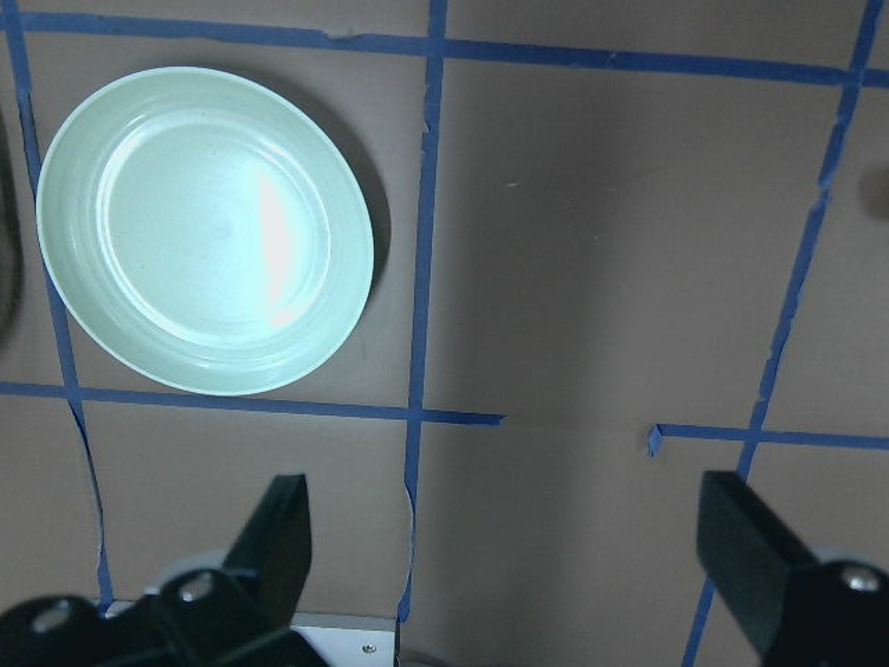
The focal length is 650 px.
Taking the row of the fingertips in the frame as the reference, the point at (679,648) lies below it.
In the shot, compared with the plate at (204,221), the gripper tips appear lower.
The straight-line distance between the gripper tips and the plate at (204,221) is 0.307 metres.
